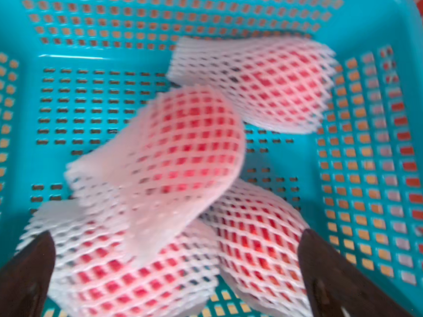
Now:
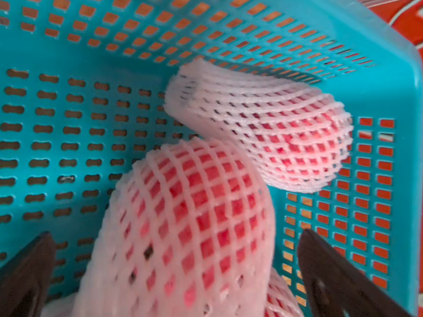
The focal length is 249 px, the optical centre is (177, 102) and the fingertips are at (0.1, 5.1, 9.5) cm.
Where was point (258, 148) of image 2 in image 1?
[236, 88]
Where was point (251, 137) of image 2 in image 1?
[227, 80]
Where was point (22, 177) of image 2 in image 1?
[88, 128]
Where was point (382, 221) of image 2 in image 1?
[406, 148]
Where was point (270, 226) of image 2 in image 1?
[237, 137]
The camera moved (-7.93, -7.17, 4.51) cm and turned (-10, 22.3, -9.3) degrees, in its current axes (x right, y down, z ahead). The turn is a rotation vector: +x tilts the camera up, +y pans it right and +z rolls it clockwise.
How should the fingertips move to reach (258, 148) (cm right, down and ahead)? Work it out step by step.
Same point in image 1: (236, 88)
Lens distortion: small
Without the rotation = (236, 88) rotated by (10, -22.3, 9.3) degrees = (143, 46)
Parallax in x = 143 − 258 = -115 px
Pixels from centre = 143 − 177 = -34 px
Depth = (focal length × move right − pixels from centre × move ahead) / parallax = (249 × (-7.93) − (-34) × 4.51) / (-115) = (-1974.57 − (-153.34)) / (-115) = -1821.23 / (-115) = 15.8 cm
Right of the camera ≈ 5.2 cm
Down from the camera ≈ 2.7 cm
Offset = (right, down, depth) − fingertips = (5.2, 2.7, 15.8) − (0.1, 5.1, 9.5) = (5.1, -2.4, 6.3) cm
Is that point where the fingertips would close? no
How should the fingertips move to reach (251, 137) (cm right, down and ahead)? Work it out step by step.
Same point in image 1: (227, 80)
Lens distortion: small
Without the rotation = (227, 80) rotated by (10, -22.3, 9.3) degrees = (136, 36)
Parallax in x = 136 − 251 = -115 px
Pixels from centre = 136 − 177 = -41 px
Depth = (focal length × move right − pixels from centre × move ahead) / parallax = (249 × (-7.93) − (-41) × 4.51) / (-115) = (-1974.57 − (-184.91)) / (-115) = -1789.66 / (-115) = 15.6 cm
Right of the camera ≈ 4.6 cm
Down from the camera ≈ 2.0 cm
Offset = (right, down, depth) − fingertips = (4.6, 2.0, 15.6) − (0.1, 5.1, 9.5) = (4.5, -3.1, 6.1) cm
Is that point where the fingertips would close? no
